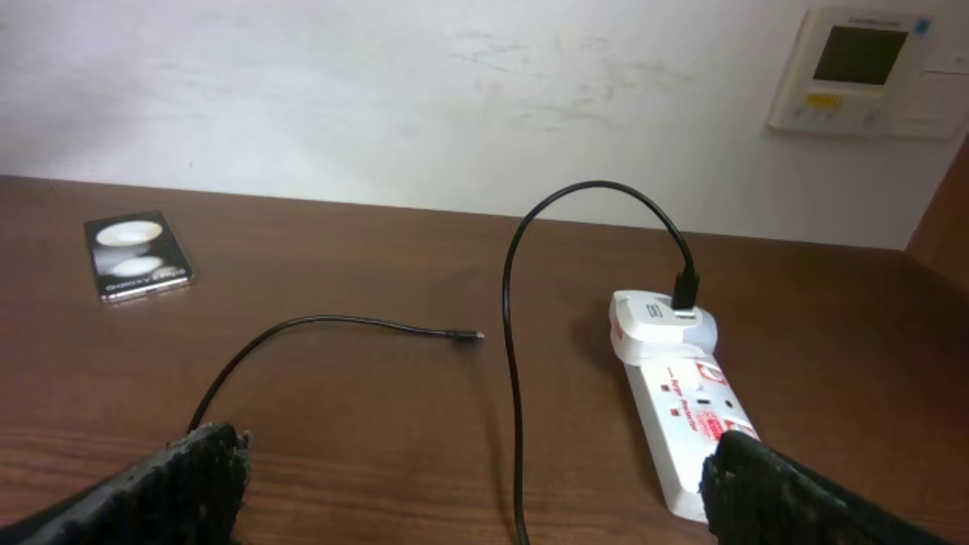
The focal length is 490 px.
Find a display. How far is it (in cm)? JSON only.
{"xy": [860, 74], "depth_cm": 52.0}
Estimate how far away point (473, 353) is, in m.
0.387
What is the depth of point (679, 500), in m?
0.268
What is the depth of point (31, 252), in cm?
46.3
